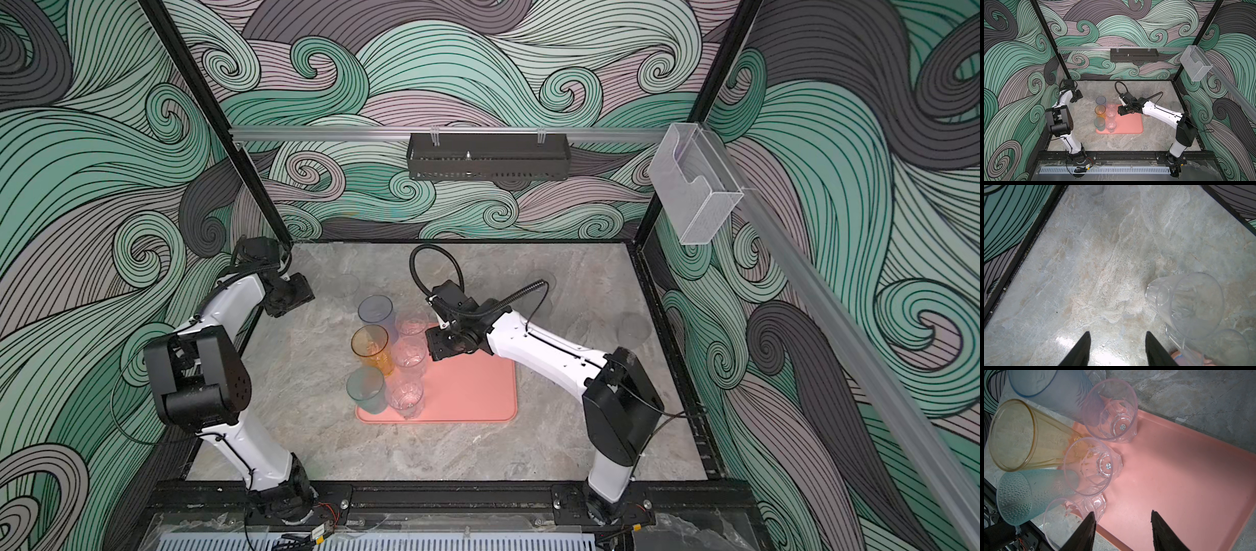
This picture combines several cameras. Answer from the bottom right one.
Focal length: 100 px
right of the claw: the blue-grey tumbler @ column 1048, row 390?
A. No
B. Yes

A

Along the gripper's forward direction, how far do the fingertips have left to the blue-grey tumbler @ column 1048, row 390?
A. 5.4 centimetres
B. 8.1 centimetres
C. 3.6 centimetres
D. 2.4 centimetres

B

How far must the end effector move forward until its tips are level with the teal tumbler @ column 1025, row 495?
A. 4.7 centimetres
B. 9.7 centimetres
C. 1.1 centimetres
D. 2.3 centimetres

A

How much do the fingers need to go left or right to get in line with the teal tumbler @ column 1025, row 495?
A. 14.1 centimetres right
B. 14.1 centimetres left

B

